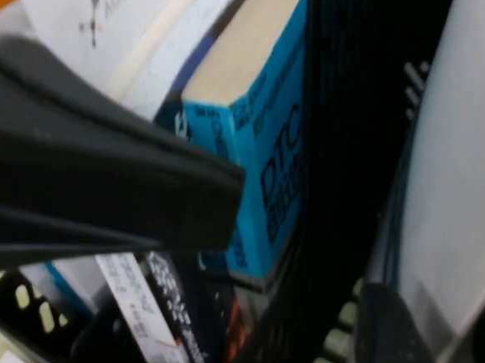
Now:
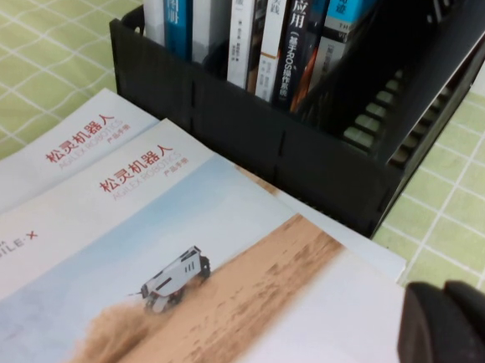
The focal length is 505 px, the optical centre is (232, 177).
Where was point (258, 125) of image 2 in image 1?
out of view
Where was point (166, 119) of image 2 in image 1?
out of view
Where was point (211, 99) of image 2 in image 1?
out of view
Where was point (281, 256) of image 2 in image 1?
out of view
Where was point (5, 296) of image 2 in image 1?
out of view
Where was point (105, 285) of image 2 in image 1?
out of view
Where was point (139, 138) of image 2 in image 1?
out of view
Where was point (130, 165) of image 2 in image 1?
out of view
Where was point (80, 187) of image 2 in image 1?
out of view
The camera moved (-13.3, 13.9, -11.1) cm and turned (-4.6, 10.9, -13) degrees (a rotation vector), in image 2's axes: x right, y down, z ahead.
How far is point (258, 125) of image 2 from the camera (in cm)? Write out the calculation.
In image 1: out of view, so can't triangulate
Estimated depth ~ 35.2 cm
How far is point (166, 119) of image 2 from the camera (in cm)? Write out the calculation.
In image 1: out of view, so can't triangulate
Estimated depth ~ 41.8 cm
